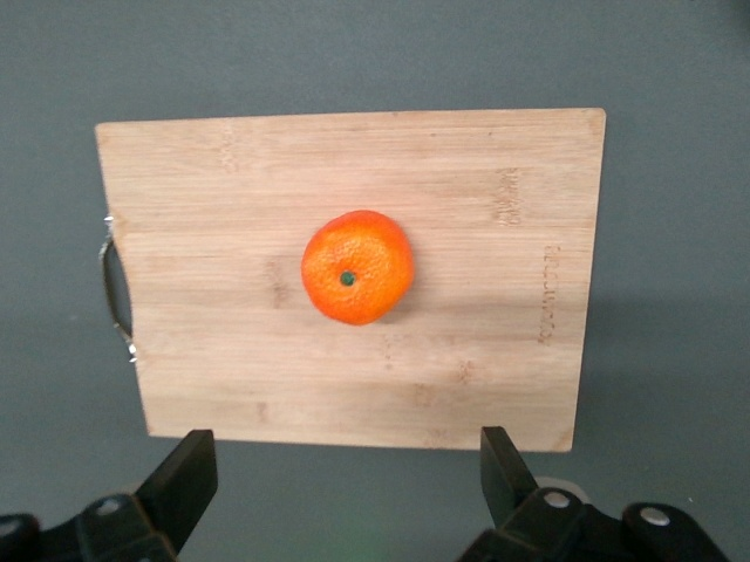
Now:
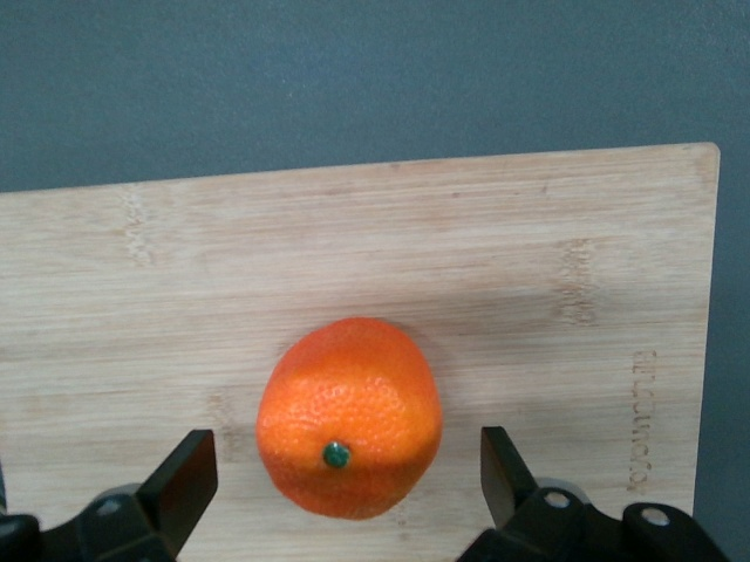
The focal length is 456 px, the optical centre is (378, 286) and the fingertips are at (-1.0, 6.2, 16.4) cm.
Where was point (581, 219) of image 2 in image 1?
[513, 155]
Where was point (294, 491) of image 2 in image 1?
[321, 301]
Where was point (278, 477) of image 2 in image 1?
[312, 292]
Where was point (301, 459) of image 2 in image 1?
[327, 279]
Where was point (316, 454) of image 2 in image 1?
[336, 276]
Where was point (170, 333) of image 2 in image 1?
[245, 218]
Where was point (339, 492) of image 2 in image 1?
[347, 300]
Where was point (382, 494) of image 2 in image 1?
[372, 305]
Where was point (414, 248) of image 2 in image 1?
[404, 169]
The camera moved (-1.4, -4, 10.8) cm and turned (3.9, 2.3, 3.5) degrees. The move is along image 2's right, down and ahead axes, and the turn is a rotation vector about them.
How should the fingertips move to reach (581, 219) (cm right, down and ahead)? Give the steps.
Same point in image 1: (513, 155)
Lens distortion: small
With the camera's turn undone = (513, 155) rotated by (-3.9, -2.3, -3.5) degrees = (484, 182)
Disparity in x = 484 − 581 = -97 px
Pixels from centre = 484 − 378 = 106 px
Depth = (focal length × move right − pixels from centre × move ahead) / disparity = (456 × (-1.4) − 106 × 10.8) / (-97) = (-638.4 − 1144.8) / (-97) = -1783.2 / (-97) = 18.4 cm
Right of the camera = (x − centre x) × depth / focal length = (581 − 378) × 18.4 / 456 = 8.2 cm
Down from the camera = (y − centre y) × depth / focal length = (219 − 286) × 18.4 / 456 = -2.7 cm
Offset = (right, down, depth) − fingertips = (8.2, -2.7, 18.4) − (-1.0, 6.2, 16.4) = (9.2, -8.9, 2.0) cm
If I closed now, would that point be between the fingertips? no
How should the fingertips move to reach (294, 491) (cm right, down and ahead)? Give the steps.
Same point in image 1: (321, 301)
Lens distortion: small
With the camera's turn undone = (321, 301) rotated by (-3.9, -2.3, -3.5) degrees = (304, 336)
Disparity in y = 336 − 491 = -155 px
Pixels from centre = 336 − 286 = 50 px
Depth = (focal length × move down − pixels from centre × move ahead) / disparity = (456 × (-4) − 50 × 10.8) / (-155) = (-1824 − 540) / (-155) = -2364 / (-155) = 15.3 cm
Right of the camera = (x − centre x) × depth / focal length = (294 − 378) × 15.3 / 456 = -2.8 cm
Down from the camera = (y − centre y) × depth / focal length = (491 − 286) × 15.3 / 456 = 6.9 cm
Offset = (right, down, depth) − fingertips = (-2.8, 6.9, 15.3) − (-1.0, 6.2, 16.4) = (-1.8, 0.7, -1.1) cm
If I closed now, would that point be between the fingertips? yes
